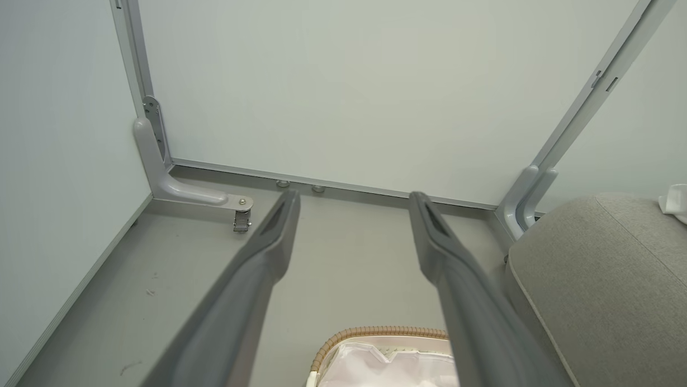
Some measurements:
Need the farther of the spot at (501, 325) and the spot at (138, 37) from the camera.
Answer: the spot at (138, 37)
How far is the spot at (341, 17) to the spot at (571, 189)?
Answer: about 84.0 centimetres
distance camera the spot at (341, 17)
Answer: about 54.9 centimetres
In terms of distance from the camera, does the spot at (641, 49) exceed the spot at (508, 377)? Reply YES or NO.
Answer: YES
